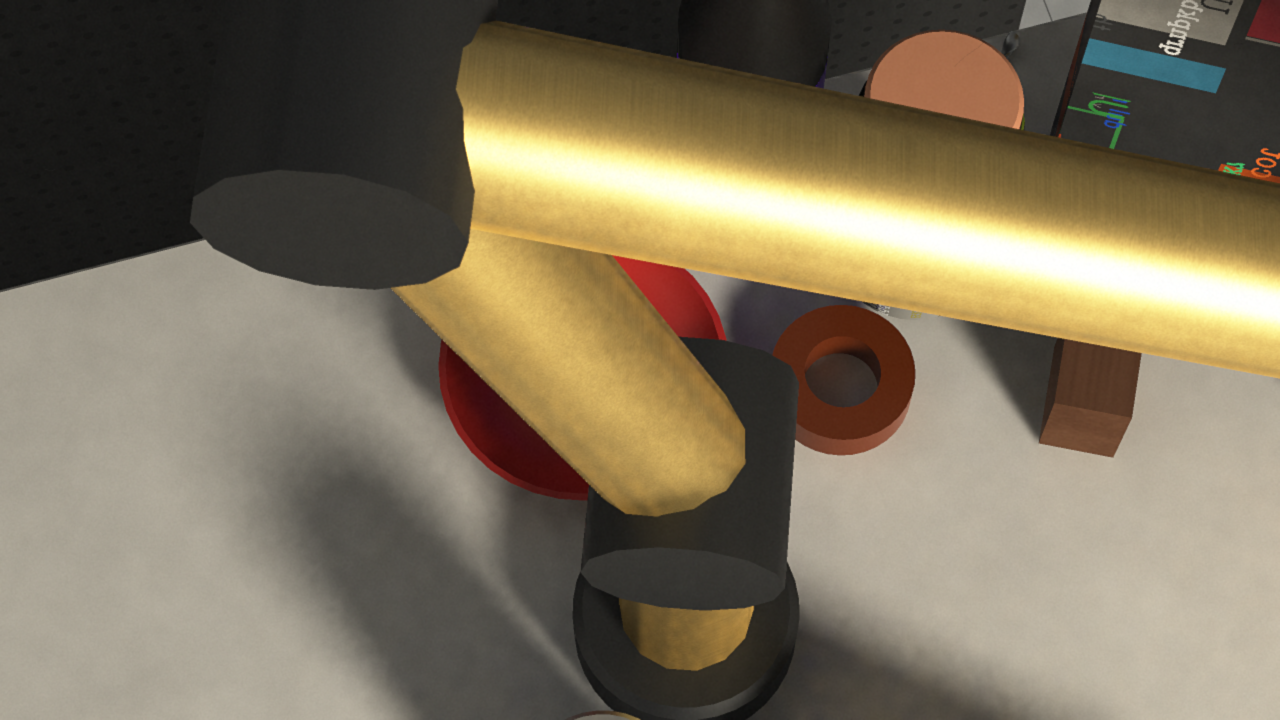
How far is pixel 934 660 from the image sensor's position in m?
1.078

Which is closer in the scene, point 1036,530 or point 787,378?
point 787,378

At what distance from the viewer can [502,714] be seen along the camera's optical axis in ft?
3.511

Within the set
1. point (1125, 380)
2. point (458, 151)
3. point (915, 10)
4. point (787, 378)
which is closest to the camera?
point (458, 151)

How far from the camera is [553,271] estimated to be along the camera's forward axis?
0.728m

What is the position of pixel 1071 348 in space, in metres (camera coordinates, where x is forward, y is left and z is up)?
(1.078, -0.176, 0.005)

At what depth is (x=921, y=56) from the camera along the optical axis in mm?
1016

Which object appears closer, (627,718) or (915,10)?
(627,718)

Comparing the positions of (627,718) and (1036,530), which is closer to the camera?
(627,718)

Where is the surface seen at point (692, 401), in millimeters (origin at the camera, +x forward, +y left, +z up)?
(829, -16, -13)

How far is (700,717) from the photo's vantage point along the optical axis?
3.402 feet

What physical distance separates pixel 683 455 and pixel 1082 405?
0.931 feet

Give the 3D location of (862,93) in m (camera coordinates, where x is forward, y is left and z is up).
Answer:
(1.031, -0.087, 0.104)

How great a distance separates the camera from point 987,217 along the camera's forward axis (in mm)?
685

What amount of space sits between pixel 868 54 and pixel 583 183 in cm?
117.3

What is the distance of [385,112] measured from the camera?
2.066ft

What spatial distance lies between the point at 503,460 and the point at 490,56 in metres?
0.456

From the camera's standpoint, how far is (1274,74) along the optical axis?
3.192ft

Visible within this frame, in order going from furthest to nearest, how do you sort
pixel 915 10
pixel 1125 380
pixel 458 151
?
pixel 915 10 > pixel 1125 380 > pixel 458 151

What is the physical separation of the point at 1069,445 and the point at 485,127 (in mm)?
516

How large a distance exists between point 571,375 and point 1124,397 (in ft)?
1.222

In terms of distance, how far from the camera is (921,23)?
1787mm

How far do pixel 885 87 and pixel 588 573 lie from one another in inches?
9.41
